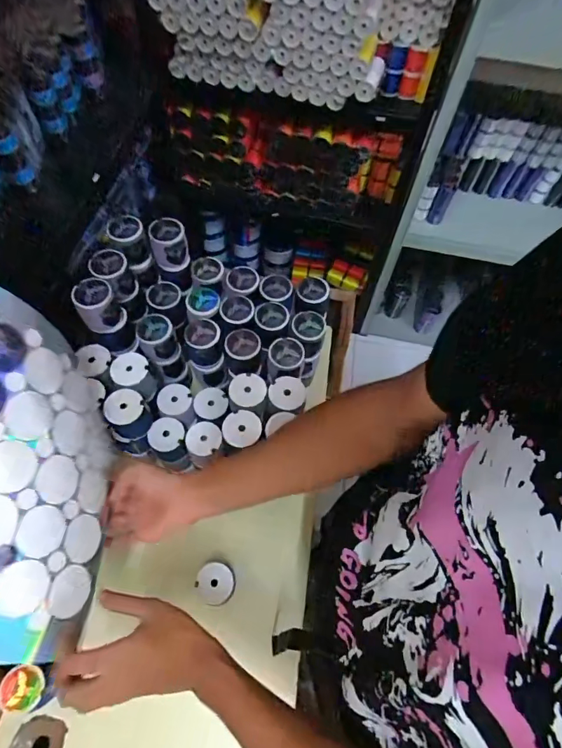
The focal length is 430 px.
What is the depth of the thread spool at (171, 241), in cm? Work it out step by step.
Opposite edges: (169, 217), (169, 270)
Actual span ≈ 8.9 cm
Span in the image = 270 - 217 = 53 px
Distance from the camera = focal length × actual span / span in the image = 430 × 8.9 / 53 = 72.2 cm
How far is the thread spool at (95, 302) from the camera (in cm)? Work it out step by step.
Opposite edges: (82, 280), (112, 331)
Actual span ≈ 9.0 cm
Span in the image = √((112 - 82)² + (331 - 280)²) = 59 px
Distance from the camera = focal length × actual span / span in the image = 430 × 9.0 / 59 = 65.6 cm
